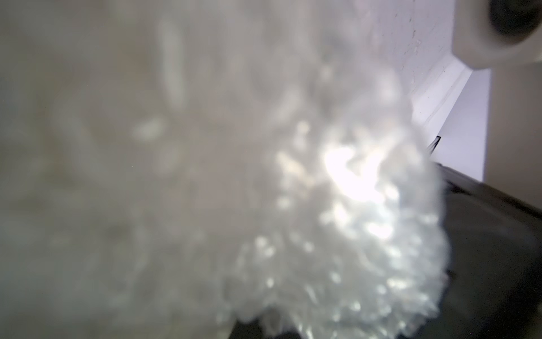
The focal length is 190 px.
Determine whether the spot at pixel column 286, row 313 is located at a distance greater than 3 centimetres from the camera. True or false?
true
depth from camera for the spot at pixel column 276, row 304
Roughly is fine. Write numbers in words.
seven centimetres
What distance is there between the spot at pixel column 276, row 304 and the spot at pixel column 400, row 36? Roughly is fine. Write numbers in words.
fifteen centimetres
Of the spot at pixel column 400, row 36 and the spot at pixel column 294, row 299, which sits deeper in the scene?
the spot at pixel column 400, row 36
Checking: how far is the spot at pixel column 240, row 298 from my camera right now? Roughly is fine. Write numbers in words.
seven centimetres
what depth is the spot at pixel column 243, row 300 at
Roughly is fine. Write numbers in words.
seven centimetres
